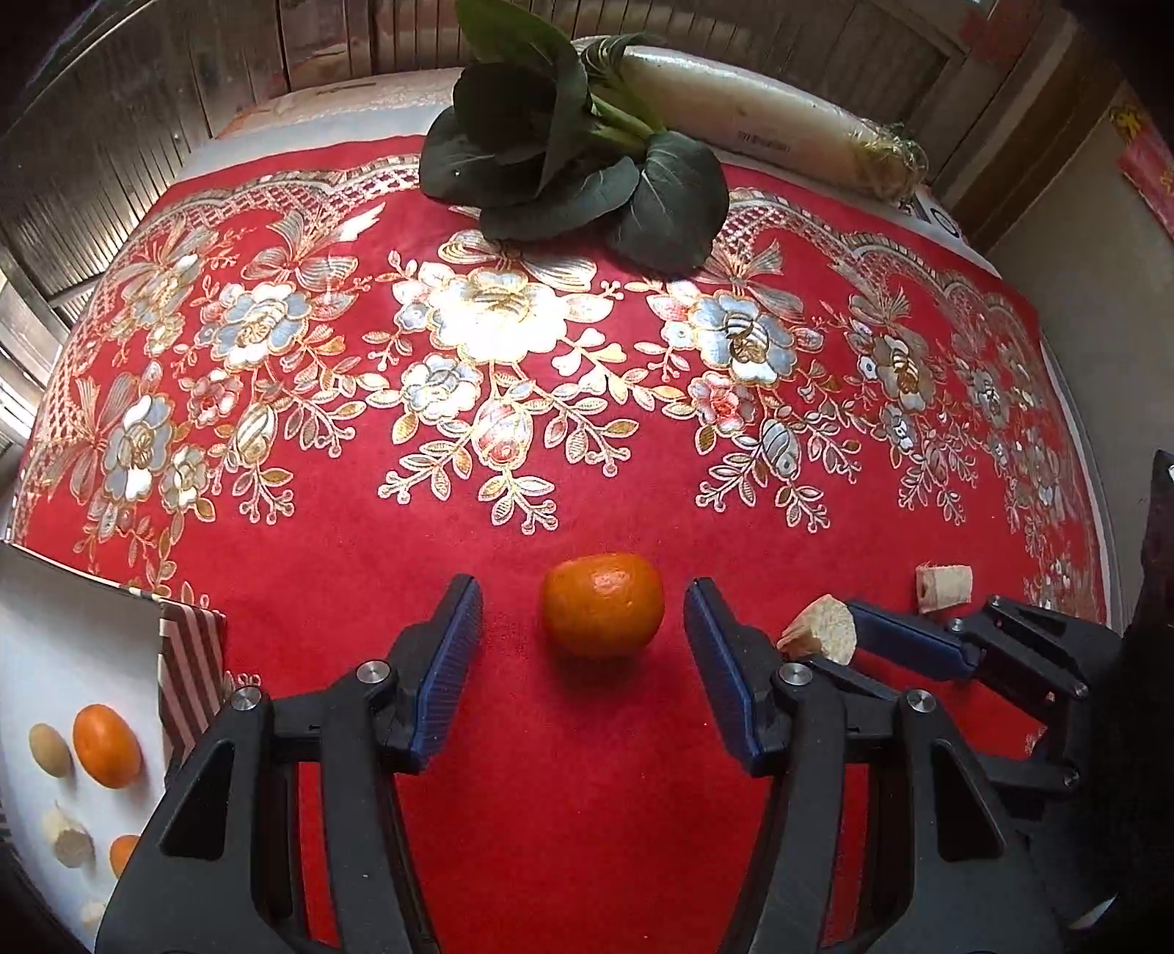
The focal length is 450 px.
Suppose a camera move to centre the red floral cloth located at column 315, row 402 is too large. Which side of centre will the red floral cloth located at column 315, row 402 end up on, left or right? Answer: right
With columns numbered from the right edge, is the column shift that would bring the red floral cloth located at column 315, row 402 to the centre positive or negative? Answer: negative
